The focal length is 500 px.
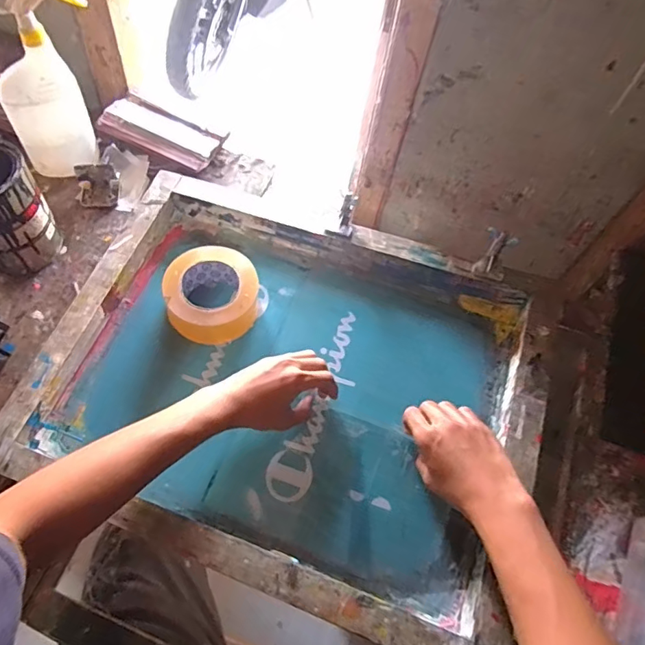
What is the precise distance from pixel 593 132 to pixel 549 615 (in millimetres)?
526

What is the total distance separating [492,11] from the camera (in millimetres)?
583

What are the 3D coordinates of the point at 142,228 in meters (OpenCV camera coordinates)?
(-0.251, -0.129, 0.672)

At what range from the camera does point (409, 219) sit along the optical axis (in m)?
0.842

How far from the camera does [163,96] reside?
1695mm

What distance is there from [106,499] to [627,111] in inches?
26.69

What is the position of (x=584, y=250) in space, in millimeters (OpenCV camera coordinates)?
(363, -97, 786)

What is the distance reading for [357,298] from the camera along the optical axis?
0.694m

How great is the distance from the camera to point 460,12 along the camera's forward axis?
591mm

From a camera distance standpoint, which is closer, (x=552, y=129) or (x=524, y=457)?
(x=524, y=457)

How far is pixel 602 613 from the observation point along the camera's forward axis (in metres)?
0.521

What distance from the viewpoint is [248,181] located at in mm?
792

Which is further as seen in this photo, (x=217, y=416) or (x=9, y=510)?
(x=217, y=416)

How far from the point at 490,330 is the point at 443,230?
0.213 m

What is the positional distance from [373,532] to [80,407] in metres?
0.374

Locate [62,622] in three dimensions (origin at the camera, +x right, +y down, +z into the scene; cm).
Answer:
(-26.6, 30.8, 45.7)

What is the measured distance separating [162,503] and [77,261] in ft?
1.245

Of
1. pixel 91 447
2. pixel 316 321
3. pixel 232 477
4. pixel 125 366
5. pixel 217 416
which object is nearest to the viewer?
pixel 91 447

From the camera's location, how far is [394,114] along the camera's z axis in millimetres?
705

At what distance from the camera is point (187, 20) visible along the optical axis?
1.496 meters

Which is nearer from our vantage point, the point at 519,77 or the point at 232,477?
the point at 232,477

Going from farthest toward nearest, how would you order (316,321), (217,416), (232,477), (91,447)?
(316,321)
(232,477)
(217,416)
(91,447)

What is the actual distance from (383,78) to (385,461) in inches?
18.69
